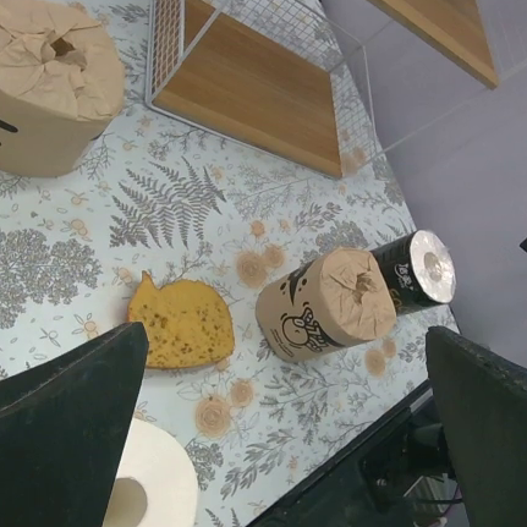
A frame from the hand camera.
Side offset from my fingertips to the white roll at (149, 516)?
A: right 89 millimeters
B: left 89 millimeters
B

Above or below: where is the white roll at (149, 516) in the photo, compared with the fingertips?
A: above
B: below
B

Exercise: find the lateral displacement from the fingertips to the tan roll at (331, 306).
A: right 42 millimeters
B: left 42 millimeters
A

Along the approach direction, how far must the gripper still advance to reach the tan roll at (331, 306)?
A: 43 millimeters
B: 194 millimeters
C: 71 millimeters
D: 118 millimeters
B

